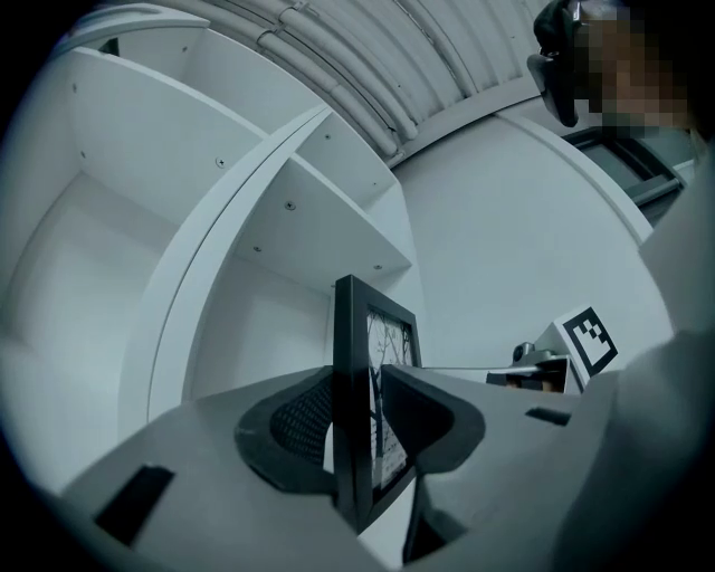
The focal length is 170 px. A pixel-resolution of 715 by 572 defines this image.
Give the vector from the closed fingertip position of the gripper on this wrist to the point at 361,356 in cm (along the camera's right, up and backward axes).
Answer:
(-0.6, 1.0, 1.5)

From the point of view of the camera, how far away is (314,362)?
1.081 feet

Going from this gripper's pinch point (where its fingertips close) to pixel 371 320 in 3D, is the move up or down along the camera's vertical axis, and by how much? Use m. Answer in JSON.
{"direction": "up", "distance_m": 0.028}

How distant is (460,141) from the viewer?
808mm

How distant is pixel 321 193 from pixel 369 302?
0.461ft

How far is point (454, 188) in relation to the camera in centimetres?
72.9

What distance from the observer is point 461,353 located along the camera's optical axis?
0.47 metres

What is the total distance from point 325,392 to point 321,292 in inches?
12.64

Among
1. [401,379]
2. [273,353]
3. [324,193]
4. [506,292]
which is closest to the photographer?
[401,379]

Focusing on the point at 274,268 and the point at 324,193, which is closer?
the point at 324,193

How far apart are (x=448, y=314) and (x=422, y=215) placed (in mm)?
534

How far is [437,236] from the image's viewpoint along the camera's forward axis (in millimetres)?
701

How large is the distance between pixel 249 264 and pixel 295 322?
5.68 inches

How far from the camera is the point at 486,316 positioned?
45.8 centimetres

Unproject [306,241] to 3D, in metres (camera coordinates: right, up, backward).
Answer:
(-0.079, 0.065, -0.246)

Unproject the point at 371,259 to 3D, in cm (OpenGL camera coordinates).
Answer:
(2.2, 4.2, -28.2)

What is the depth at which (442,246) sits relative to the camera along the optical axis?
2.181 ft

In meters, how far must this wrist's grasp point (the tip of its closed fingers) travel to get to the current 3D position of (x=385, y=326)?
0.03

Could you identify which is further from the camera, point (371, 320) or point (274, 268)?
point (274, 268)

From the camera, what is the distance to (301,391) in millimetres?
62

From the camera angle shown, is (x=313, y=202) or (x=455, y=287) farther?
(x=455, y=287)

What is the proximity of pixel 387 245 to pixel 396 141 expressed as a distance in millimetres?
1036

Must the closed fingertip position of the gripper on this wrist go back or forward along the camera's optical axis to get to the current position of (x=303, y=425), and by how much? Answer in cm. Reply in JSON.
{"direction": "back", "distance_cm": 5.3}

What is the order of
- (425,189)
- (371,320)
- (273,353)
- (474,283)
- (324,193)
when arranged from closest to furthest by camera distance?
1. (371,320)
2. (324,193)
3. (273,353)
4. (474,283)
5. (425,189)

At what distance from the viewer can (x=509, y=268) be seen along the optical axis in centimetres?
45.2

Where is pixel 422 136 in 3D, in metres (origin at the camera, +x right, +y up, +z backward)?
(0.441, 1.016, -0.897)

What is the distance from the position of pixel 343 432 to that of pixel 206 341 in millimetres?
255
